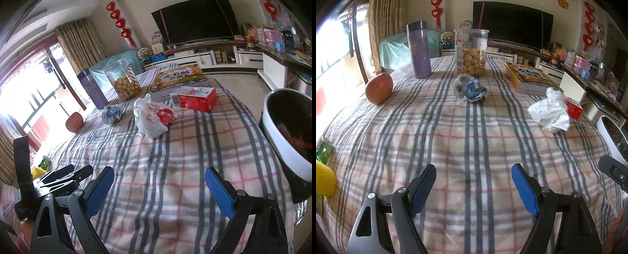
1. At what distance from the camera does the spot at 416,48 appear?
about 252 millimeters
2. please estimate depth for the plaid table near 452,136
about 168 millimeters
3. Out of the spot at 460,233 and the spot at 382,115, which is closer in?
the spot at 460,233
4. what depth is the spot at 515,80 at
about 273 millimeters
